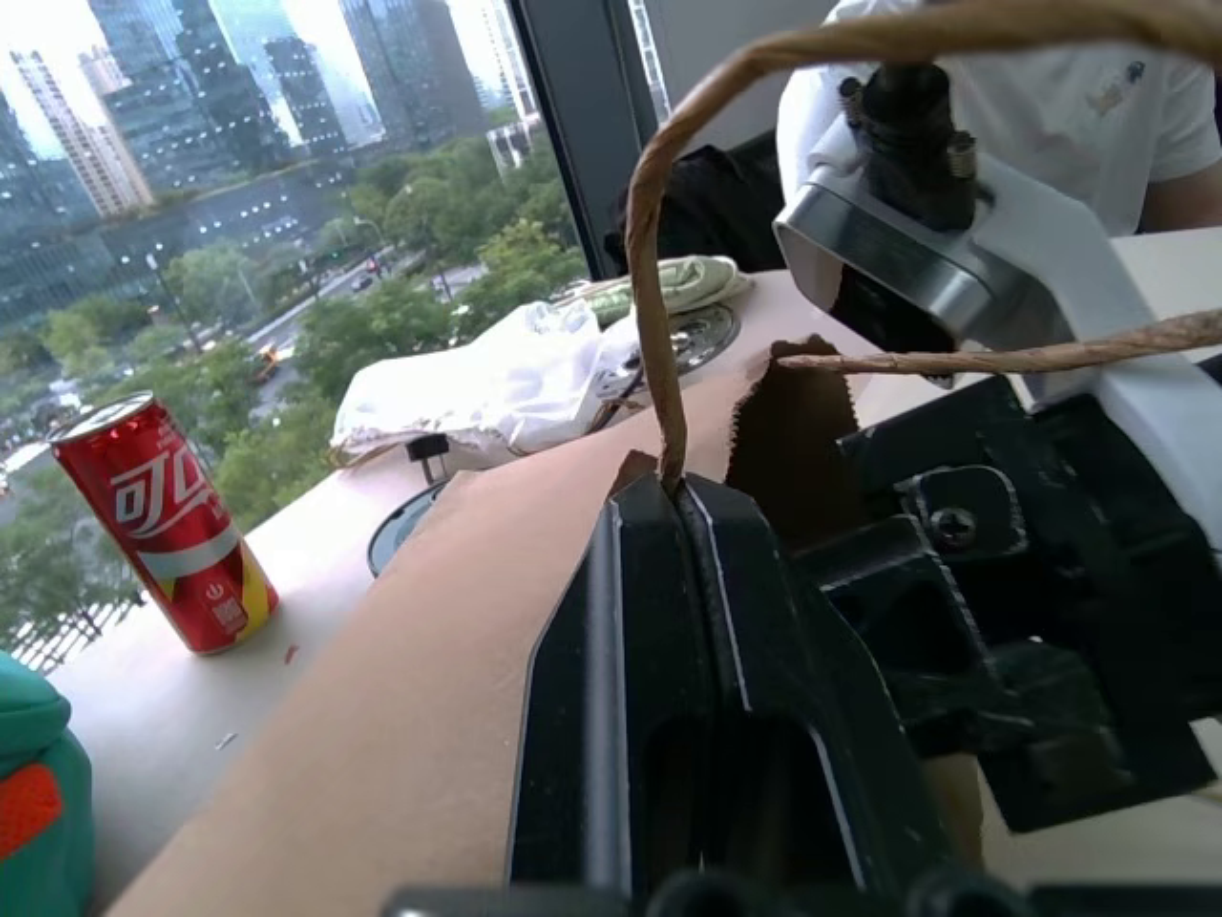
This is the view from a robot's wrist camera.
depth to the red can - 41.4cm
the red can estimated length - 15.3cm
